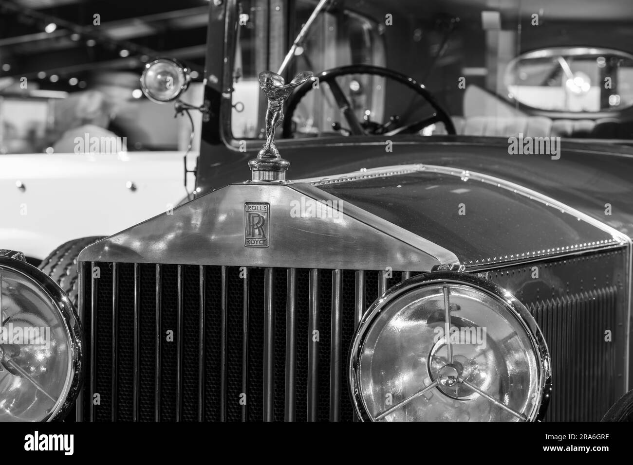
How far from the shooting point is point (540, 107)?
2811mm

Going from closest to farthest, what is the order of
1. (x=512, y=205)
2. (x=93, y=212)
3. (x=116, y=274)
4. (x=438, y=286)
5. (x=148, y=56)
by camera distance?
1. (x=438, y=286)
2. (x=116, y=274)
3. (x=512, y=205)
4. (x=93, y=212)
5. (x=148, y=56)

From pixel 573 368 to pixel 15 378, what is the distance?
1355 mm

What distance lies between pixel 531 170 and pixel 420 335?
3.70 feet

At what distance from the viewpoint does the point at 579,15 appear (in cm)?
279

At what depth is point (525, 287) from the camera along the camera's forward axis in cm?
199

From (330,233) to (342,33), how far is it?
1.46m

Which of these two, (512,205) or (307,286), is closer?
(307,286)

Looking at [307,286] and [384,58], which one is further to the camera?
[384,58]

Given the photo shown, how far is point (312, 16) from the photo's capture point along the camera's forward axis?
9.74 ft

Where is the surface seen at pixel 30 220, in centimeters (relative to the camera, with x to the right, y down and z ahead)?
(-165, -7, 484)

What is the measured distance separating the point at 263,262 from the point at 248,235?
0.21ft

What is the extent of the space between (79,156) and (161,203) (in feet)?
2.36

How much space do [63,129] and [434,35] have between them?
33.8 ft

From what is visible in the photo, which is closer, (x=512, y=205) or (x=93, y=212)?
(x=512, y=205)

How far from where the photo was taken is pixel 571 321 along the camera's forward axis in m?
2.16

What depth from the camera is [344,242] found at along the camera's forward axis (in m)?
1.69

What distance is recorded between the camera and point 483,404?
1.55 meters

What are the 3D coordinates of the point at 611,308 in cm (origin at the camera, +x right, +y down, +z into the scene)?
(83, 21, 236)

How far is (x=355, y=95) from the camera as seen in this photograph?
9.75ft

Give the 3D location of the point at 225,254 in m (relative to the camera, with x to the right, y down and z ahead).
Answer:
(-0.19, 0.04, 1.72)

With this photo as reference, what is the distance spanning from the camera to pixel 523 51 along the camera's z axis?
9.25 ft

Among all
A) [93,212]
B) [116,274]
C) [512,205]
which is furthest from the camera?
[93,212]
